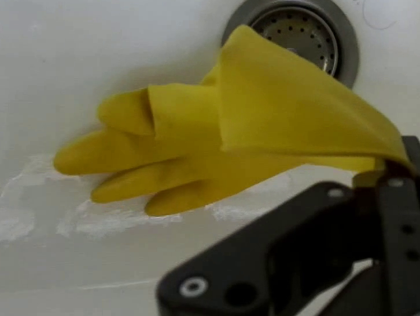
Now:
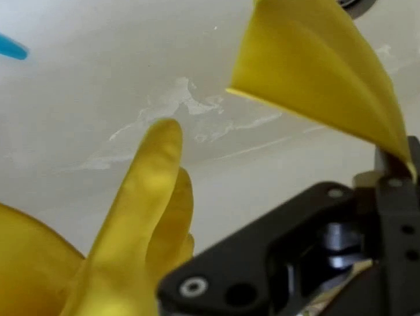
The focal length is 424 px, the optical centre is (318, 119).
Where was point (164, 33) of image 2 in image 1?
[22, 82]
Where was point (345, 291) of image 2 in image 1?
on the gripper
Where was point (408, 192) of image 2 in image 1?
on the gripper
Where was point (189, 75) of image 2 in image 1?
[44, 151]
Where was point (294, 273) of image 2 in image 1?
on the gripper
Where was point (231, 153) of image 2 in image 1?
[77, 280]
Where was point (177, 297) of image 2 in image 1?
on the gripper
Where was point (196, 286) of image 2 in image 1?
on the gripper
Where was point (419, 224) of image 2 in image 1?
on the gripper
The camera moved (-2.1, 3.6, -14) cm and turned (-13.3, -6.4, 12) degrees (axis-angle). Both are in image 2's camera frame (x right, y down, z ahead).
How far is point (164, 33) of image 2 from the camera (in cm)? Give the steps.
In image 1: (22, 82)
Lens distortion: small
With the camera's turn undone = (22, 82) rotated by (13.3, 6.4, -12) degrees = (69, 42)
Disparity in x = 69 - 164 = -95 px
Pixels from centre = 69 - 318 = -249 px
Depth = (focal length * move right - pixels from centre * move ahead) / disparity = (424 * (-2.1) - (-249) * (-14)) / (-95) = (-890.4 - 3486) / (-95) = -4376.4 / (-95) = 46.1 cm
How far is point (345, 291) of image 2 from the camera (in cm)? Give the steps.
In image 1: it moves with the camera, so can't triangulate
Depth ≈ 8.8 cm
